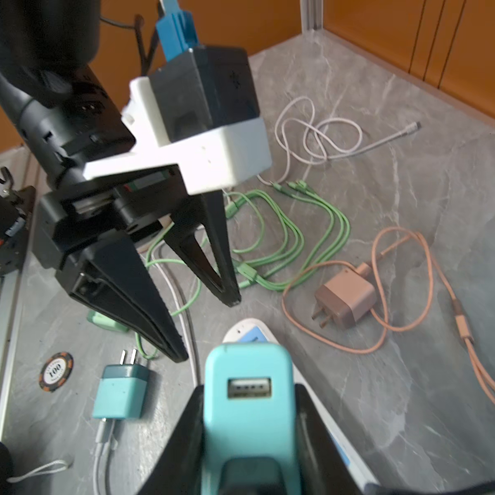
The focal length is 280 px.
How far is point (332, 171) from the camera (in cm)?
41.1
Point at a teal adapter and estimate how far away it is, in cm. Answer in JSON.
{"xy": [124, 379], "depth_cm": 27.6}
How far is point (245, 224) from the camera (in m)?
0.39
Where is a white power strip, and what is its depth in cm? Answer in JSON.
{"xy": [250, 331], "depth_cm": 27.3}
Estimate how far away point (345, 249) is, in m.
0.34
